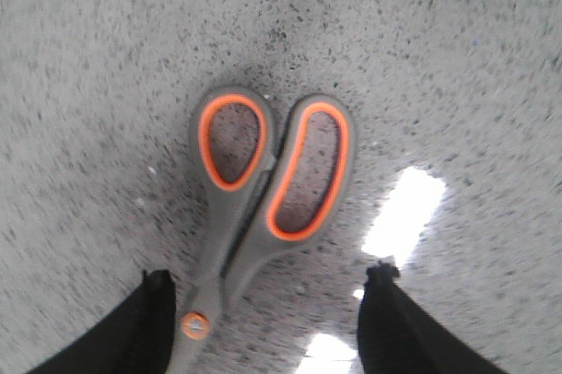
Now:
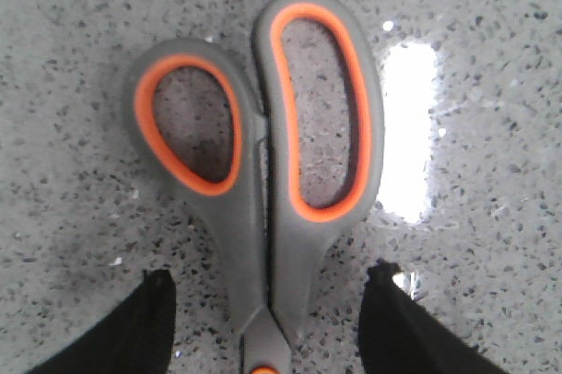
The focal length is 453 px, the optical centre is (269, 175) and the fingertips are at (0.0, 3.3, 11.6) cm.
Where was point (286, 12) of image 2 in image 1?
[318, 105]
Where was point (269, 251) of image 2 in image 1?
[237, 242]
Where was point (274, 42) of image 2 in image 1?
[303, 118]
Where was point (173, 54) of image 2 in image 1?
[240, 95]
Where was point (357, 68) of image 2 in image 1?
[344, 158]
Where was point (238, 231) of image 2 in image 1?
[225, 219]
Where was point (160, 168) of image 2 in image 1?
[197, 157]
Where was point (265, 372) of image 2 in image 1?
[200, 319]
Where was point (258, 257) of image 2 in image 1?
[230, 242]
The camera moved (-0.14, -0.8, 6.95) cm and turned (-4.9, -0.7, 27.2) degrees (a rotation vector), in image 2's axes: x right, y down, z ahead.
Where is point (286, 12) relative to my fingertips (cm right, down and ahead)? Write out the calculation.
Match in image 1: (318, 105)
Lens distortion: small
With the camera's turn undone = (318, 105) rotated by (4.9, 0.7, -27.2) degrees = (277, 50)
Parallax in y = 50 - 12 = 38 px
Pixels from centre = 50 - 175 = -125 px
Depth = (focal length * move down - pixels from centre * move ahead) / parallax = (453 * (-0.8) - (-125) * 6.95) / 38 = (-362.4 - (-868.75)) / 38 = 506.35 / 38 = 13.3 cm
Right of the camera = (x - centre x) * depth / focal length = (286 - 269) * 13.3 / 453 = 0.5 cm
Down from the camera = (y - centre y) * depth / focal length = (12 - 175) * 13.3 / 453 = -4.8 cm
From the fingertips = (right, down, depth) - fingertips = (0.5, -4.8, 13.3) - (0.0, 3.3, 11.6) = (0.5, -8.1, 1.7) cm
Between the fingers? no
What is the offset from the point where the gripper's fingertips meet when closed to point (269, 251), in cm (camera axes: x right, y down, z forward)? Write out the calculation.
Match in image 1: (237, 242)
Lens distortion: small
With the camera's turn undone = (237, 242) rotated by (4.9, 0.7, -27.2) degrees = (267, 210)
Parallax in y = 210 - 251 = -41 px
Pixels from centre = 210 - 175 = 35 px
Depth = (focal length * move down - pixels from centre * move ahead) / parallax = (453 * (-0.8) - 35 * 6.95) / (-41) = (-362.4 - 243.25) / (-41) = -605.65 / (-41) = 14.8 cm
Right of the camera = (x - centre x) * depth / focal length = (269 - 269) * 14.8 / 453 = 0.0 cm
Down from the camera = (y - centre y) * depth / focal length = (251 - 175) * 14.8 / 453 = 2.5 cm
From the fingertips = (right, down, depth) - fingertips = (0.0, 2.5, 14.8) - (0.0, 3.3, 11.6) = (0.0, -0.8, 3.2) cm
Between the fingers? no
